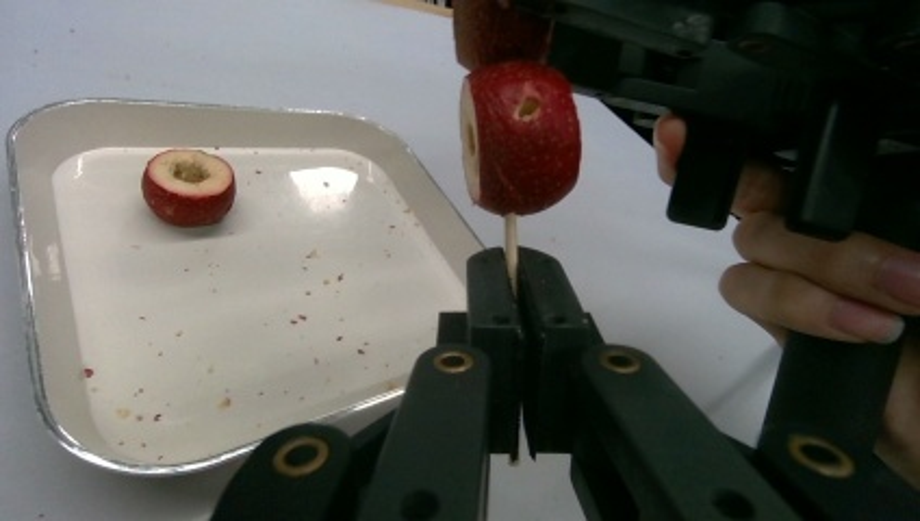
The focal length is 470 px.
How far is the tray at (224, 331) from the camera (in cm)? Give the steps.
Physical size ≈ 14.9 cm
Edge pixels: (25, 297), (476, 250)
Apparent size = sqrt((476 - 25)^2 + (297 - 250)^2) = 453 px
Distance = focal length * physical size / apparent size = 470 * 14.9 / 453 = 15.5 cm
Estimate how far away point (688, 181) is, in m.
0.142
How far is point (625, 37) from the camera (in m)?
0.090
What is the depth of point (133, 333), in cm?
13.7
